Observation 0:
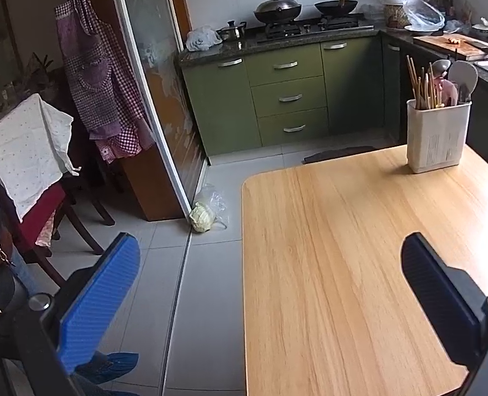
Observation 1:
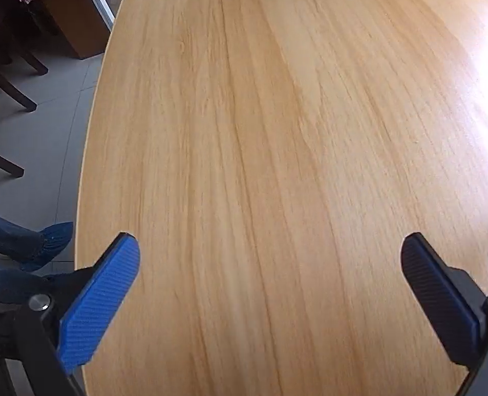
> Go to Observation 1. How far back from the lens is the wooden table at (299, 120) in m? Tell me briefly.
Maybe 0.21m.
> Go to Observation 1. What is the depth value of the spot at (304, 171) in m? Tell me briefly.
I'd estimate 0.20m.
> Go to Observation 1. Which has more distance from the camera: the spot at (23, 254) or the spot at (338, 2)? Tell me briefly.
The spot at (23, 254), by depth.
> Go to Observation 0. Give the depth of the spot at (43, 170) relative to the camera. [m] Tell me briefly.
Close to 1.20m.
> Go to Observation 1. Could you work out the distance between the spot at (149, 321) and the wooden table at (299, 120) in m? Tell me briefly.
About 0.17m apart.
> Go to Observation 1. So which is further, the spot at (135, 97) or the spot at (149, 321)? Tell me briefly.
The spot at (135, 97) is deeper.
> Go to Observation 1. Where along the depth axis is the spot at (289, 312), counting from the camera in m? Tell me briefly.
Approximately 0.17m.
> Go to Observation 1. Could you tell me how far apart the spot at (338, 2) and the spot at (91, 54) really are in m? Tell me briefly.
About 1.55m apart.
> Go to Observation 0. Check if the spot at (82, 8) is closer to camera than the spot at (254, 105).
Yep.
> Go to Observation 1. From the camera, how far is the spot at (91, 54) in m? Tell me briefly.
About 1.39m from the camera.
